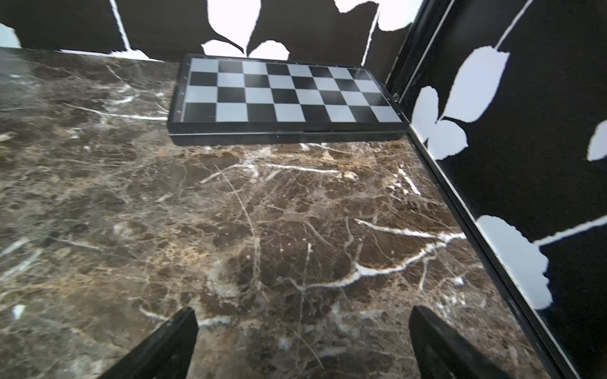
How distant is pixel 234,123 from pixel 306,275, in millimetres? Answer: Around 157 millimetres.
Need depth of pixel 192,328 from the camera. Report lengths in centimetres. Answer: Around 9.3 centimetres.
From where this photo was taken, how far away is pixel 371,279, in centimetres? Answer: Around 18.1 centimetres.
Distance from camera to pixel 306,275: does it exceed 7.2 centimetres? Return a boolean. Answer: True
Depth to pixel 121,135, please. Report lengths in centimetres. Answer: Around 22.8 centimetres.
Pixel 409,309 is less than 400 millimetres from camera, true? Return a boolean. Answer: True
